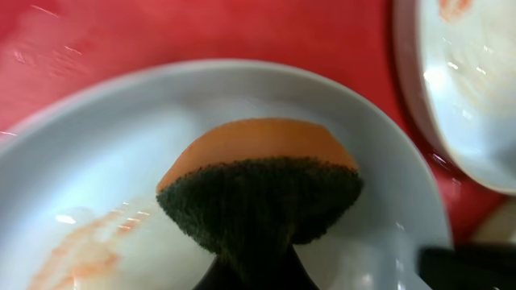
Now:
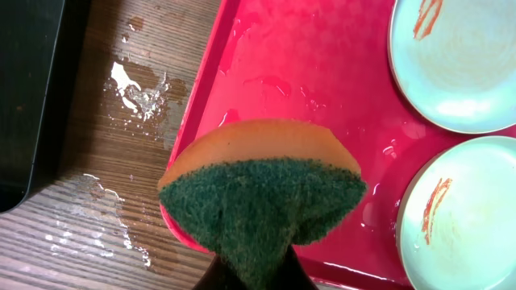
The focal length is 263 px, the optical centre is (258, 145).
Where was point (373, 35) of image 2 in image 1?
[359, 21]
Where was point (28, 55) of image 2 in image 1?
out of view
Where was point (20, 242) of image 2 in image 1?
out of view
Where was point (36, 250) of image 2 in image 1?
out of view
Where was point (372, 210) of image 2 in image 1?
out of view
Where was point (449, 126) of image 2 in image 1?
[505, 182]
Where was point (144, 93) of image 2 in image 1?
out of view
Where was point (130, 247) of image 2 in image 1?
out of view
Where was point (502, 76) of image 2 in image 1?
out of view
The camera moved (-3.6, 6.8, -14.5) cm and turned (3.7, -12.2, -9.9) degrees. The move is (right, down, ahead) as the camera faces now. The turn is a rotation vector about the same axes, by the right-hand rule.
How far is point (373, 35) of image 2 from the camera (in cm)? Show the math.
Same point in image 1: (359, 21)
Lens distortion: small
Without the rotation = (359, 21) rotated by (-3.7, 12.2, 9.9) degrees = (447, 53)
Parallax in x = 447 − 373 = 74 px
Pixels from centre = 447 − 258 = 189 px
Depth = (focal length × move right − pixels from centre × move ahead) ÷ parallax = (263 × (-3.6) − 189 × (-14.5)) ÷ 74 = (-946.8 − (-2740.5)) ÷ 74 = 1793.7 ÷ 74 = 24.2 cm
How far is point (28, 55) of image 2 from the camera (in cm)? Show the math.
Same point in image 1: out of view, so can't triangulate
Depth ≈ 21.1 cm
